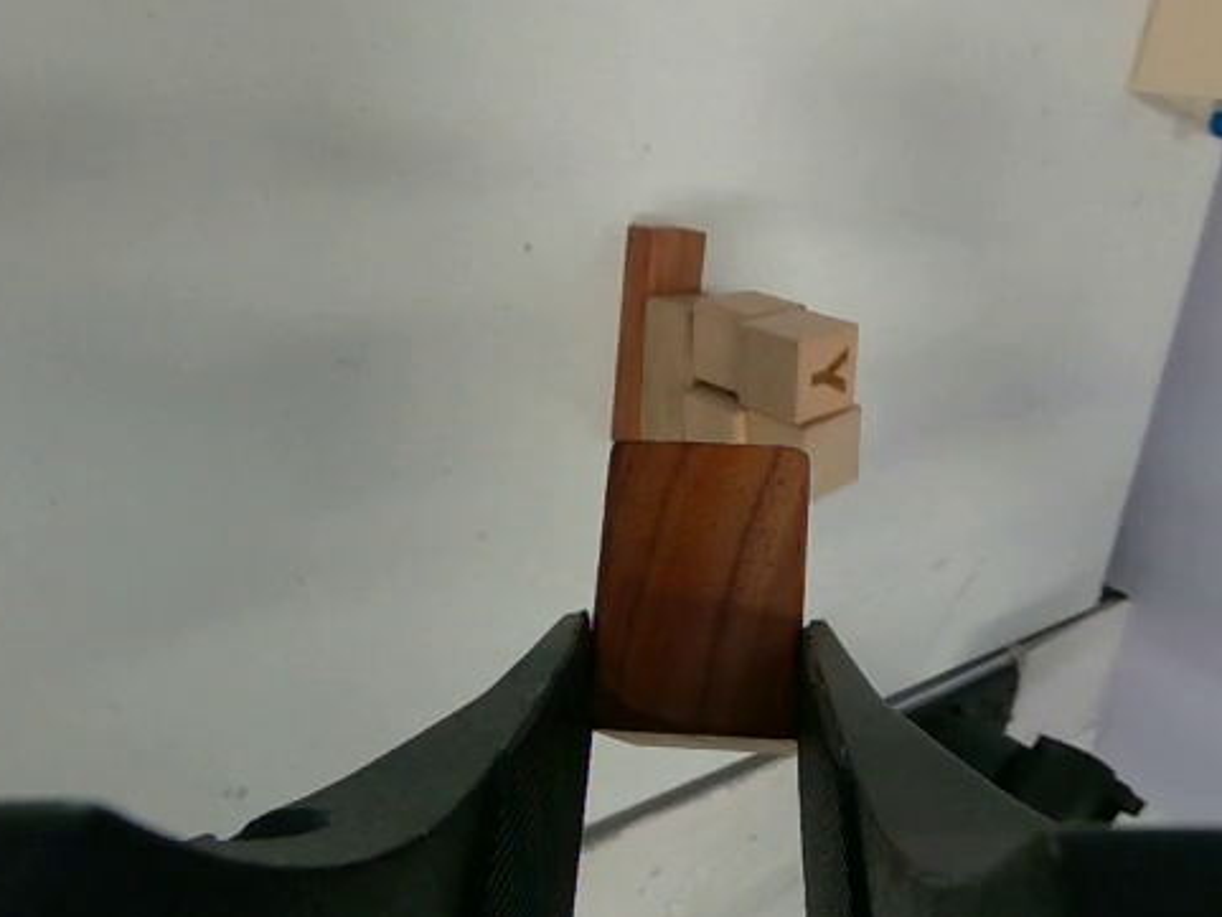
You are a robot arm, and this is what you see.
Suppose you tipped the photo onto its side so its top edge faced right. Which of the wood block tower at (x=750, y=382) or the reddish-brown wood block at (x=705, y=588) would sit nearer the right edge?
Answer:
The wood block tower.
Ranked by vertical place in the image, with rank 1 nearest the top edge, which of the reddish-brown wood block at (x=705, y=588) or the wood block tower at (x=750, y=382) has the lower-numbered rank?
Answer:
The wood block tower.
